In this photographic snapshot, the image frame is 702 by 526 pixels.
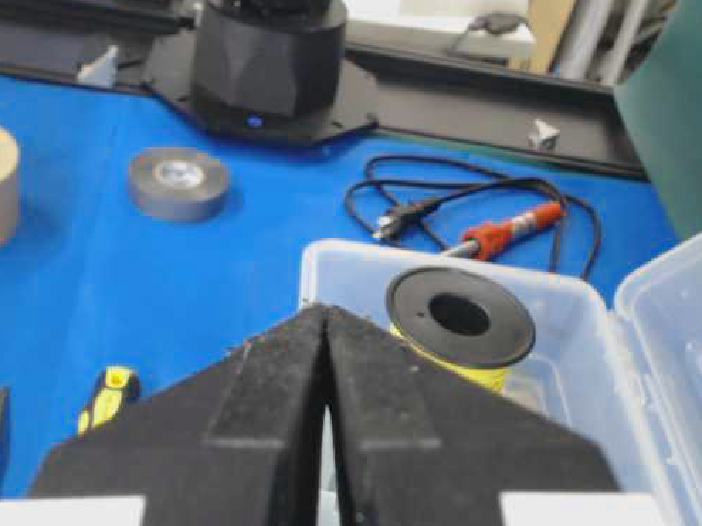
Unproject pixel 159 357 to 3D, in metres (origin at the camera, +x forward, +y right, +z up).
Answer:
(0.512, -0.107, -0.053)

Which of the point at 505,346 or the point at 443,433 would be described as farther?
the point at 505,346

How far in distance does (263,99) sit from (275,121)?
19mm

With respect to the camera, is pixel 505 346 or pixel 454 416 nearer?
pixel 454 416

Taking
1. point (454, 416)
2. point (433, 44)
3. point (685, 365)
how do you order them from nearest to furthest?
point (454, 416), point (685, 365), point (433, 44)

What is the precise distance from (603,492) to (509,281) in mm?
440

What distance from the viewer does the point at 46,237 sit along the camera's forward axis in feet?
1.887

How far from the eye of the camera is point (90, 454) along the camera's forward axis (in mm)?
95

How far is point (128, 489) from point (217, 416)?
14 millimetres

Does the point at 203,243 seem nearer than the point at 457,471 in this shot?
No

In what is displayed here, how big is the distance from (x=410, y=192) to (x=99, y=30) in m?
0.331

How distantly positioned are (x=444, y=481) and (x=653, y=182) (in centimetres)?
76.0

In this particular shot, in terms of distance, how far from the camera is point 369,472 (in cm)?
8.4

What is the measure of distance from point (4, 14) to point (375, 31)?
42.0 centimetres

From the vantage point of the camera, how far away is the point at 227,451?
8.5cm

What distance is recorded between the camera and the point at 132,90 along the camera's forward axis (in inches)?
29.14

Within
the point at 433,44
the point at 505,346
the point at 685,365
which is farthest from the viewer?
the point at 433,44

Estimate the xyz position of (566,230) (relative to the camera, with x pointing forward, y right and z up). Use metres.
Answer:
(0.716, 0.166, 0.025)

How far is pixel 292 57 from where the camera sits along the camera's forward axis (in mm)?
702

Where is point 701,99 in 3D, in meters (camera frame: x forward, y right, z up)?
(0.752, 0.281, 0.131)

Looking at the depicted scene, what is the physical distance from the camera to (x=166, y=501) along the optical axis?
0.085 meters

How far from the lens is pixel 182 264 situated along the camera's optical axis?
1.910ft

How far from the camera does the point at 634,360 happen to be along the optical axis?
0.512 m
